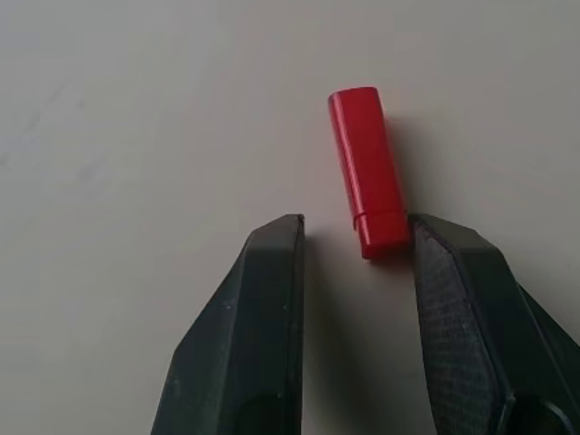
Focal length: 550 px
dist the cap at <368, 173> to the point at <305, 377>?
About 3.7 cm.
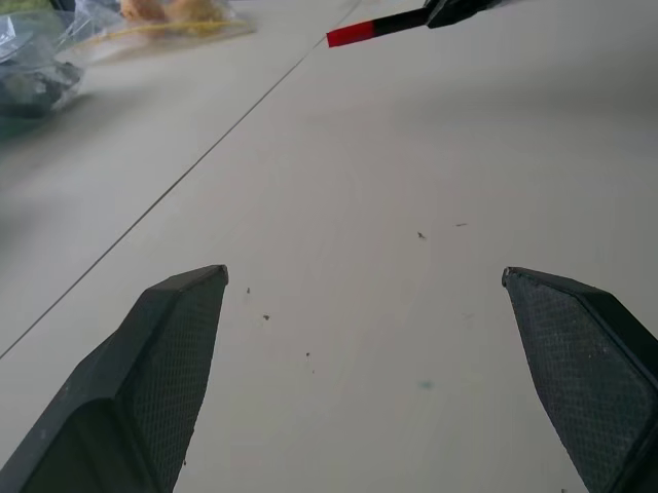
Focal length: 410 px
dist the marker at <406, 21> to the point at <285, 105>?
About 10.8 cm.
